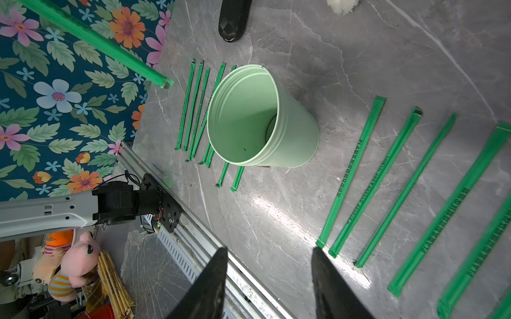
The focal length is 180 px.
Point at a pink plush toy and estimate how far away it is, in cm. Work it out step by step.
Position in the image: (80, 257)
Edges: (62, 260), (86, 273)
Apparent span = √((86 − 62)² + (273 − 260)²) = 27 px
Real span ≈ 8.8 cm
Distance = focal length × real span / apparent span = 180 × 8.8 / 27 = 58.7 cm
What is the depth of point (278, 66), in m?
0.36
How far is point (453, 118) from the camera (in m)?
0.22
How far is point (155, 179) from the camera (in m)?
0.54
